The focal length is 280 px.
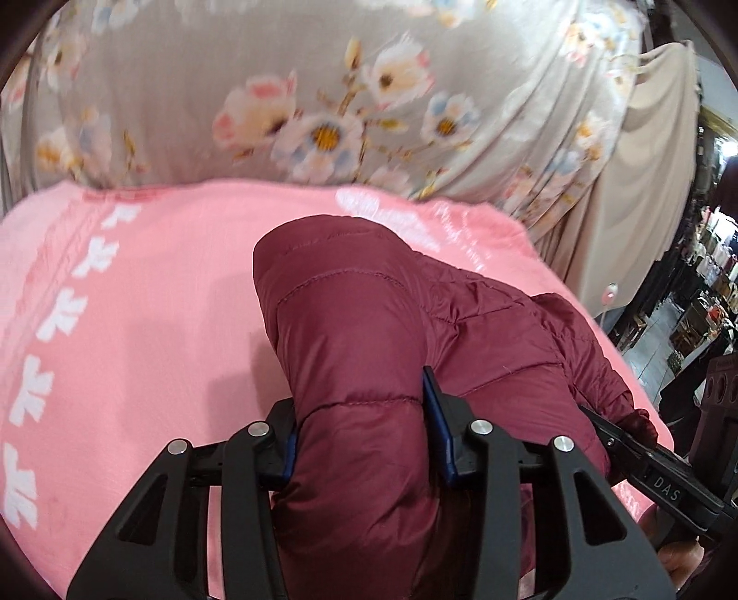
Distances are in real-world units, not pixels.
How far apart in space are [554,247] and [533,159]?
335 millimetres

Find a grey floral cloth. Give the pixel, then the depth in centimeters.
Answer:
(323, 93), 47.5 centimeters

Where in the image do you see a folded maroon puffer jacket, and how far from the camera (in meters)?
[369, 333], 0.101 meters

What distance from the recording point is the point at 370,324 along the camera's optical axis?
0.104 m

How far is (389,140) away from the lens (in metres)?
0.618

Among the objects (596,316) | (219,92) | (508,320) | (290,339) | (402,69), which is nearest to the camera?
(290,339)

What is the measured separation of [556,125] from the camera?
0.589 meters

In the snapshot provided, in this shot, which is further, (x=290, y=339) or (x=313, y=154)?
(x=313, y=154)

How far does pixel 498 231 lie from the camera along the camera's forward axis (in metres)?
0.766

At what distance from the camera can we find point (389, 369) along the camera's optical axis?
95mm

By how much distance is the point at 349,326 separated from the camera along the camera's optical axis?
0.102 m

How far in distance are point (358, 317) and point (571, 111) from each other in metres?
0.941

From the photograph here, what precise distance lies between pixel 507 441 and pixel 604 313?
1.283m

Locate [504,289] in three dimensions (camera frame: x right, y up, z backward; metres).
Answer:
(0.104, 0.008, -0.201)

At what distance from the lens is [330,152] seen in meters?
0.610

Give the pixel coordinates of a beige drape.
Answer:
(646,185)

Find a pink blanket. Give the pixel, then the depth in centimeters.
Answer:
(162, 323), 31.4 centimeters

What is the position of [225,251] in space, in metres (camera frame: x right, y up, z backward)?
(-0.253, 0.086, -0.451)

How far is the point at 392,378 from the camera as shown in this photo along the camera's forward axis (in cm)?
9.3

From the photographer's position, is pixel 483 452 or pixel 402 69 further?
pixel 402 69

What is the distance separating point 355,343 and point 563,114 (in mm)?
935
